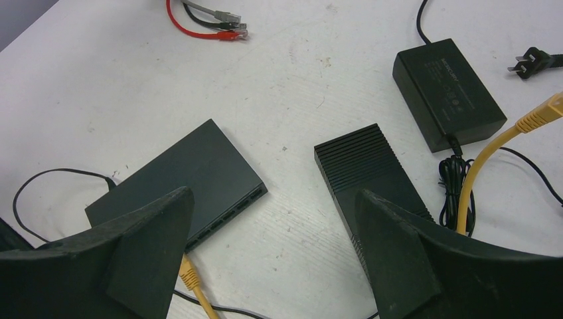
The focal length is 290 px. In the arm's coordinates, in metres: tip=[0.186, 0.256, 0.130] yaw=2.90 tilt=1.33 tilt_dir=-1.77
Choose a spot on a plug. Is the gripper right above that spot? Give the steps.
Plug: pixel (536, 61)
Spot straight below the gripper: (300, 241)
Error right in the picture ≈ 0.242 m
Error up in the picture ≈ 0.163 m
Picture right, in the arm's axes = (cos(yaw), sin(yaw)) = (cos(2.90), sin(2.90)) = (-0.971, 0.239)
Picture up, in the arm's axes = (-sin(yaw), cos(yaw)) = (-0.239, -0.971)
Move = error right × picture right + error up × picture up = 0.242 × (-0.971, 0.239) + 0.163 × (-0.239, -0.971) = (-0.274, -0.100) m
Target = tip + move = (0.186, 0.256) + (-0.274, -0.100) = (-0.088, 0.156) m
Distance to move = √((-0.274)² + (-0.100)²) = 0.292 m
Lined up (within 0.02 m)? 0.292 ≥ 0.02, so no
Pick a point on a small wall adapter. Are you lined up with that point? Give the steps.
Small wall adapter: pixel (456, 112)
Spot straight below the gripper: (300, 241)
Error right in the picture ≈ 0.147 m
Error up in the picture ≈ 0.101 m
Picture right, in the arm's axes = (cos(yaw), sin(yaw)) = (cos(2.90), sin(2.90)) = (-0.971, 0.239)
Picture up, in the arm's axes = (-sin(yaw), cos(yaw)) = (-0.239, -0.971)
Move = error right × picture right + error up × picture up = 0.147 × (-0.971, 0.239) + 0.101 × (-0.239, -0.971) = (-0.167, -0.063) m
Target = tip + move = (0.186, 0.256) + (-0.167, -0.063) = (0.019, 0.193) m
Distance to move = √((-0.167)² + (-0.063)²) = 0.178 m
Lined up (within 0.02 m)? 0.178 ≥ 0.02, so no
